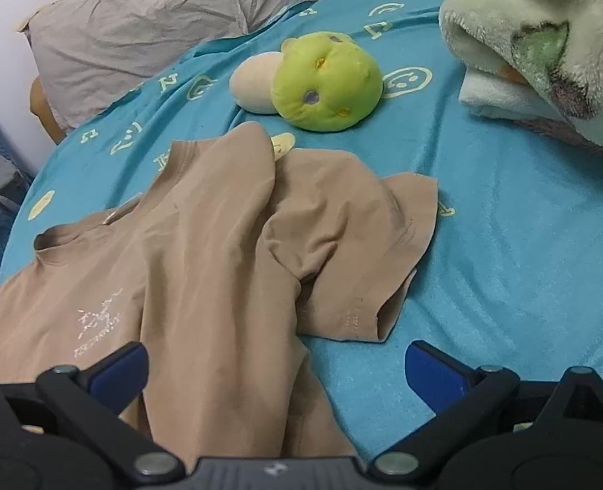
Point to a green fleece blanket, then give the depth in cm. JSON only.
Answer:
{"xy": [576, 14], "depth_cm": 16.4}

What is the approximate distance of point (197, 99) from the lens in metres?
0.617

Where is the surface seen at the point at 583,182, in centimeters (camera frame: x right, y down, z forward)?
(20.7, -4.5, 24.8)

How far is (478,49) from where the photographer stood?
0.273m

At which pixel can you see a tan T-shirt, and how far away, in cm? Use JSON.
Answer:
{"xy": [205, 257], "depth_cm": 26.9}

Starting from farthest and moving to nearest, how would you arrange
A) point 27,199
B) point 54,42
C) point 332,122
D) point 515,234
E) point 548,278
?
point 54,42 → point 27,199 → point 332,122 → point 515,234 → point 548,278

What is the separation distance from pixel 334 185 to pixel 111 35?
30.49 inches

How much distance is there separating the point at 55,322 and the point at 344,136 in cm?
33.4

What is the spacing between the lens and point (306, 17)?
30.24 inches

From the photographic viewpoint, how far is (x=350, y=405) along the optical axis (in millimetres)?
200

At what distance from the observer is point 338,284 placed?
244 mm

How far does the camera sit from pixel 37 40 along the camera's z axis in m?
0.758

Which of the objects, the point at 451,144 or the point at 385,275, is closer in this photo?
the point at 385,275

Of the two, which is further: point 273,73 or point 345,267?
point 273,73

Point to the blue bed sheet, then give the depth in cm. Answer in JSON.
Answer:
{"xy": [519, 236], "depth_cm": 25.0}

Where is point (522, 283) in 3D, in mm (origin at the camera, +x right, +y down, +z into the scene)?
(136, 23, 226)

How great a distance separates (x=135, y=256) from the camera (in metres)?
0.319

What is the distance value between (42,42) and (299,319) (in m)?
0.960

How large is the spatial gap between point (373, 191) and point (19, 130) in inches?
47.11

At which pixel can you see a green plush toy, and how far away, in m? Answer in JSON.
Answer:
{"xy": [326, 82], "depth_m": 0.392}

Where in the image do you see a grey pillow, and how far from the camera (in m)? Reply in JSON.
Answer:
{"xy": [161, 14], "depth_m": 0.779}

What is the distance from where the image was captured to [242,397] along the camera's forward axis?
0.191 meters
